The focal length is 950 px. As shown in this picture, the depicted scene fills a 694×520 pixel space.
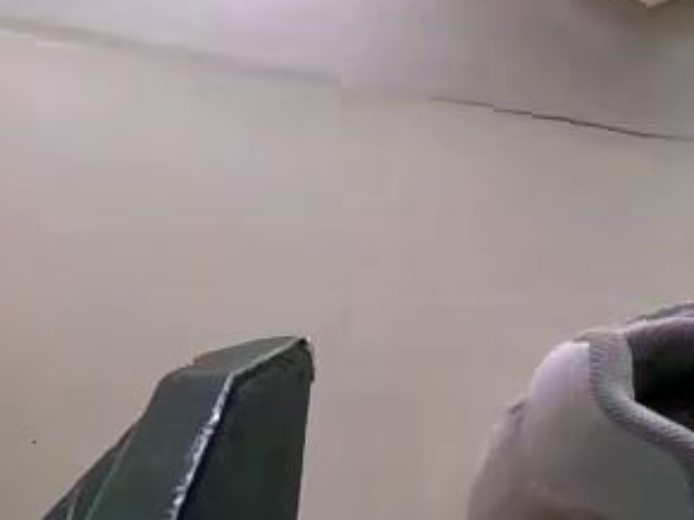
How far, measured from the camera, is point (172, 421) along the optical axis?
76 mm

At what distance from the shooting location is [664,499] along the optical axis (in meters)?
0.131

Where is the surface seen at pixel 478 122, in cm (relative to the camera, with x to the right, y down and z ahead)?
(4.1, -4.2, 29.1)

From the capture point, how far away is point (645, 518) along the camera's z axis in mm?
133

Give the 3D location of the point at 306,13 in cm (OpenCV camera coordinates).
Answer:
(-1.2, -8.1, 32.0)

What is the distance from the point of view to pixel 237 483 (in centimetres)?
7.5

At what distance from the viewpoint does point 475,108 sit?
0.296 metres

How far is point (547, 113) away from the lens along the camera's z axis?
30.0cm

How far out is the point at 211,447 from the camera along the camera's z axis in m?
0.073

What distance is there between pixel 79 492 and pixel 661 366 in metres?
0.092

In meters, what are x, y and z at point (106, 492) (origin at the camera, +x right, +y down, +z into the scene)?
(-0.017, 0.017, 0.069)

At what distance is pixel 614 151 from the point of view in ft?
0.959

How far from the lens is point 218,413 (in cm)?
7.6
